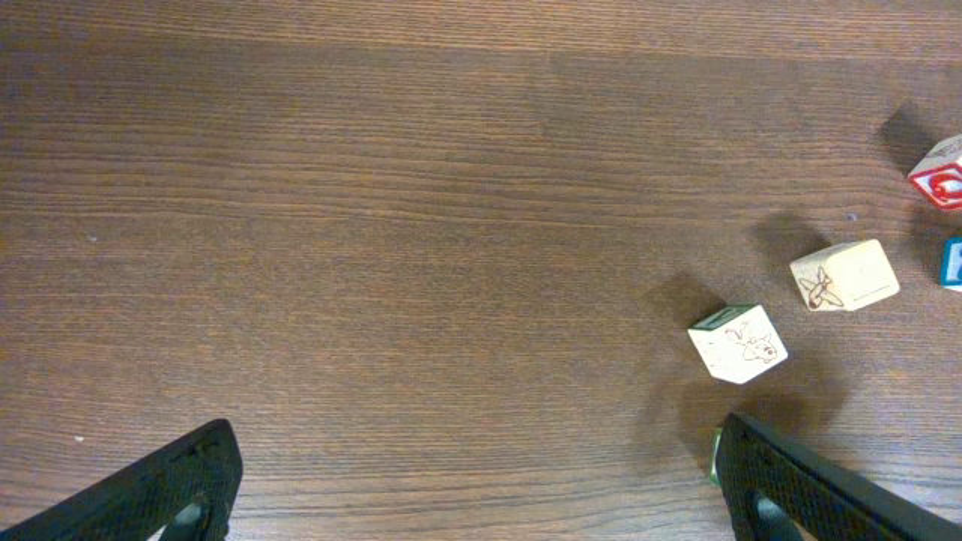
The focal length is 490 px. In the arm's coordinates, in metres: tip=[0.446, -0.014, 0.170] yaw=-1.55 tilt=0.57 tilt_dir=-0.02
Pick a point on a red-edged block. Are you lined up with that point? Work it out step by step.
Red-edged block: pixel (937, 173)
Going straight down, the gripper lands at: (472, 368)
Gap right in the picture ≈ 0.262 m
Gap up in the picture ≈ 0.111 m
Picture right, in the arm's axes = (cos(yaw), sin(yaw)) = (cos(-1.55), sin(-1.55)) = (0.021, -1.000)
Picture up, in the arm's axes = (-sin(yaw), cos(yaw)) = (1.000, 0.021)
Move = gap right * picture right + gap up * picture up = 0.262 * (0.021, -1.000) + 0.111 * (1.000, 0.021) = (0.117, -0.260) m
Target = tip + move = (0.446, -0.014) + (0.117, -0.260) = (0.563, -0.274) m
Distance to move = sqrt(0.117^2 + (-0.260)^2) = 0.285 m
Lined up (within 0.02 m)? 0.285 >= 0.02, so no
